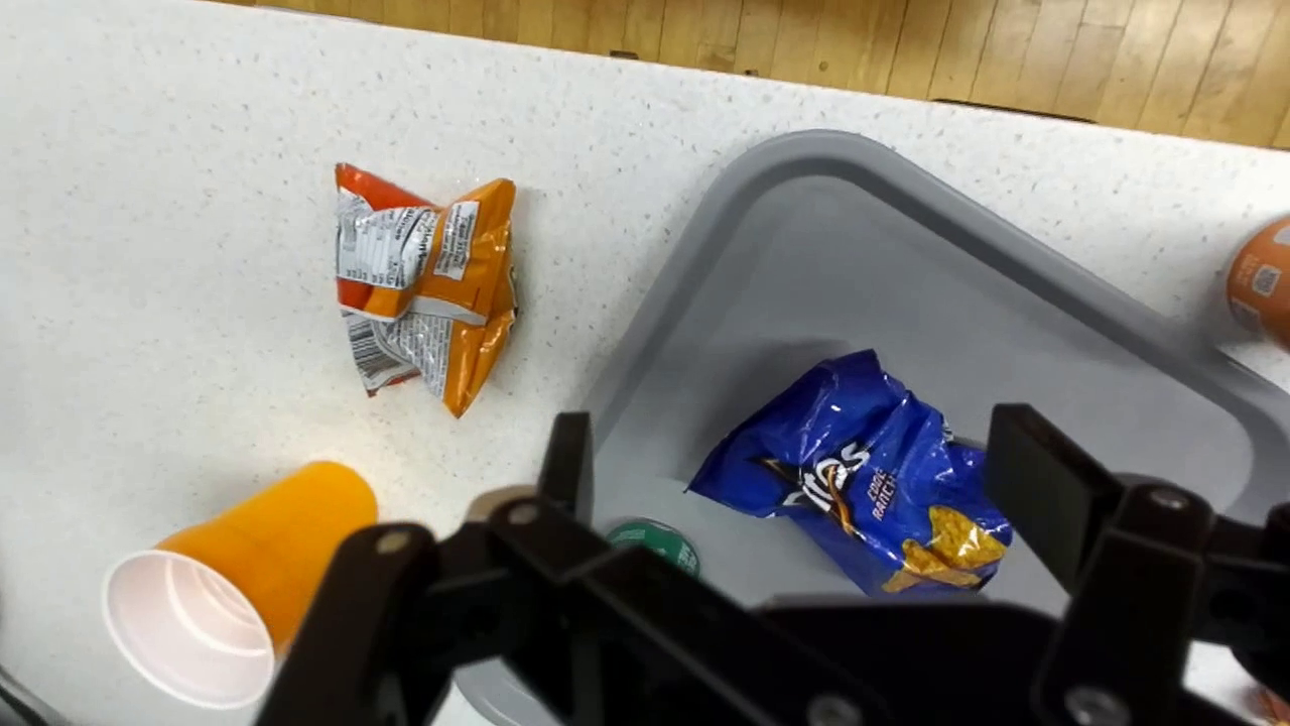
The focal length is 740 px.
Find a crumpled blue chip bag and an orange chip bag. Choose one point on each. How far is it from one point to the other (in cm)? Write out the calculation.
Crumpled blue chip bag: pixel (847, 474), depth ≈ 33.4 cm
Orange chip bag: pixel (428, 287), depth ≈ 34.2 cm
Difference across the image ≈ 21.0 cm
Depth difference = 34.2 - 33.4 = 0.8 cm
Distance = √(difference across the image² + depth difference²) = √(21.0² + 0.8²) = 21.0 cm
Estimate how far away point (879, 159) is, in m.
0.317
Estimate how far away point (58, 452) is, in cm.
48.1
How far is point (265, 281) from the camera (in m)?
0.408
